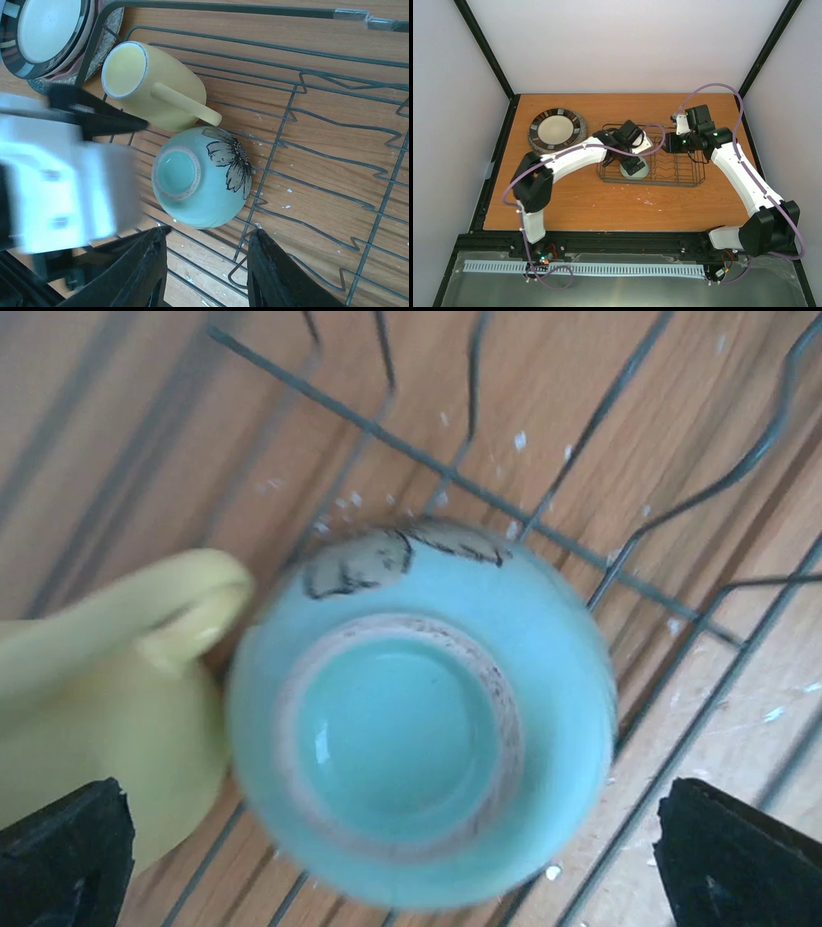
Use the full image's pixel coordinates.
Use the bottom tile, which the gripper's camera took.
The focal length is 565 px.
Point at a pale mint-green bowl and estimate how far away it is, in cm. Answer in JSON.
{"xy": [417, 723], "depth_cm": 12.0}
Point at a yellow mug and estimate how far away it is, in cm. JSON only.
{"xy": [59, 696], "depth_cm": 11.7}
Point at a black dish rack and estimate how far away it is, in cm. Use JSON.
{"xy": [647, 587], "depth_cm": 19.3}
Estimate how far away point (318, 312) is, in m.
0.21
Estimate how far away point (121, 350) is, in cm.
22.3
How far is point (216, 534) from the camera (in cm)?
21.4
